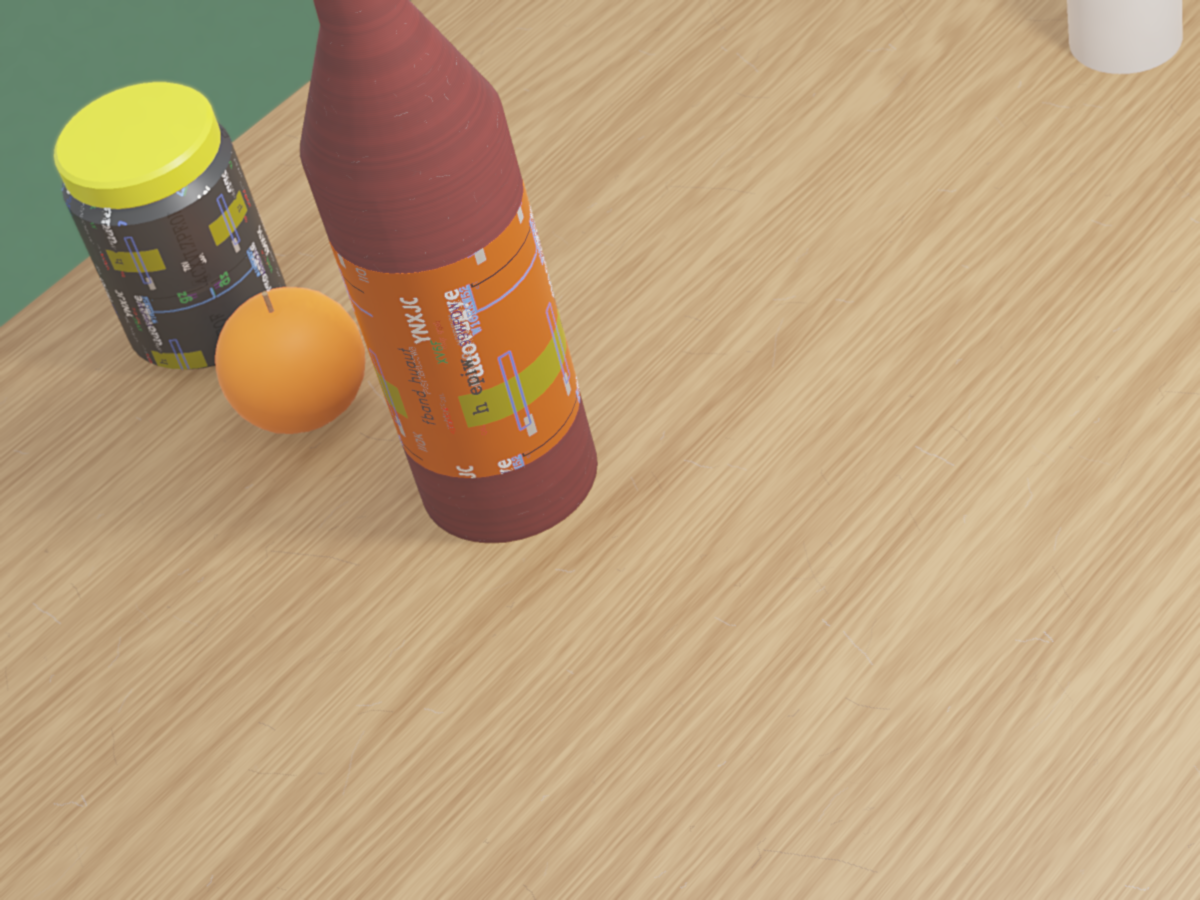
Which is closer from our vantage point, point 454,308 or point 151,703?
point 454,308

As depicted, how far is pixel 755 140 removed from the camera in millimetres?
1095

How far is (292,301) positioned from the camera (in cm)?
98.5

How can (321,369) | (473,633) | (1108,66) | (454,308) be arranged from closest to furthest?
(454,308)
(473,633)
(321,369)
(1108,66)

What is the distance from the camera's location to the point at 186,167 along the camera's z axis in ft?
3.22

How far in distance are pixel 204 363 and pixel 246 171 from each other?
0.478 feet

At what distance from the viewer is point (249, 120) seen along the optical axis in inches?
107.22

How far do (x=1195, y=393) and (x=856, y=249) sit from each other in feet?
0.56

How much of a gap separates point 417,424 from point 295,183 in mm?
273

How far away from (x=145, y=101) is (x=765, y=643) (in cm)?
36.8

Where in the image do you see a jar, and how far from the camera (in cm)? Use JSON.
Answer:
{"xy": [165, 219], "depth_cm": 98.7}

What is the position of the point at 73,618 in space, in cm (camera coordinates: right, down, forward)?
(-21.9, 7.0, 96.2)

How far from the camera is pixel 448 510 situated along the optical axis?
0.94m

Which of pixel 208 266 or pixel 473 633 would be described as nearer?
pixel 473 633

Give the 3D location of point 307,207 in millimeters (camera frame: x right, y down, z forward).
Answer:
(-142, -117, 1123)

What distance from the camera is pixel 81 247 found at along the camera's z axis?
2.62 m

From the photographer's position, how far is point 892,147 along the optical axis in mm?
1073

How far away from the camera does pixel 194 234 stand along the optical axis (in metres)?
1.00
